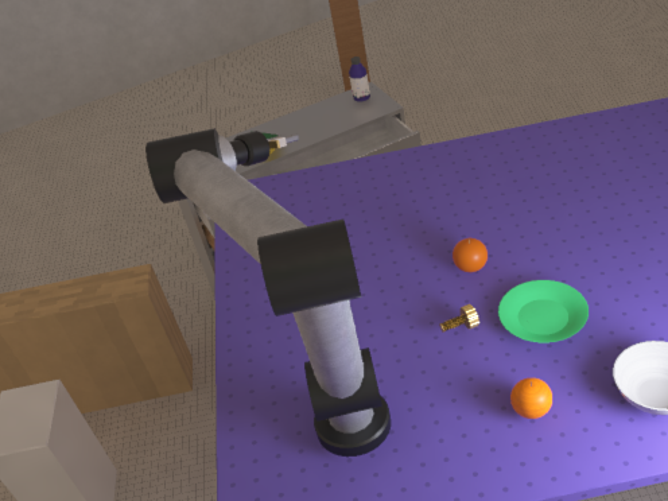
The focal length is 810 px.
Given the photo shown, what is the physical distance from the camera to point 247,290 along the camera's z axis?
5.993 feet

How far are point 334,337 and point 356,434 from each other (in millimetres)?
327

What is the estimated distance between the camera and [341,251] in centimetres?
102.5

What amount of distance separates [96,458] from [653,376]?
155.9 centimetres

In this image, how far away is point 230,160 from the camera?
1.437m

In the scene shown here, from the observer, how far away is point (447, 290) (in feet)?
5.626

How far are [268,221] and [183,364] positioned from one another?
1571 mm

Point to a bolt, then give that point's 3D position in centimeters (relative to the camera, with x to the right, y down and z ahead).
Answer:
[463, 318], at (26.0, 13.6, 159.9)

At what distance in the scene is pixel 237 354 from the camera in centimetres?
167.6

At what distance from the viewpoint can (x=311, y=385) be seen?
1353mm

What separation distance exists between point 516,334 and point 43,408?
1239mm

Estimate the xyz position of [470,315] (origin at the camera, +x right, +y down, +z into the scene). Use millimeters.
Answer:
(272, 130, 1588)

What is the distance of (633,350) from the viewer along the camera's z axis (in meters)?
1.438

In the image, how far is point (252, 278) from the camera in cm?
185.6

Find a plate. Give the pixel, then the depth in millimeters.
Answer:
(543, 311), 1612 millimeters

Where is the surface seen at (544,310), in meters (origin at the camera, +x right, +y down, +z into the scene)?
(0.430, 0.121, 1.614)

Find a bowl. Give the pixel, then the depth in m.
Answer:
(660, 377), 1.432 m
